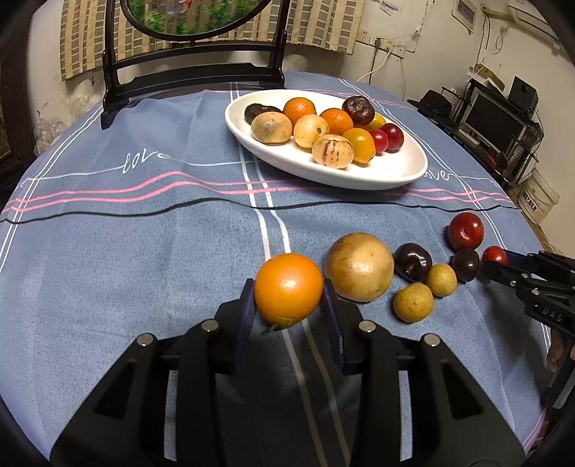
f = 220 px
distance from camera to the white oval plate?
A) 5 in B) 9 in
B
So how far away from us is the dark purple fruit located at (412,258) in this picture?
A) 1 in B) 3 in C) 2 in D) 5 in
D
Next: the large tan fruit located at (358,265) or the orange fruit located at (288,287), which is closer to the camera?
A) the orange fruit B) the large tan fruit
A
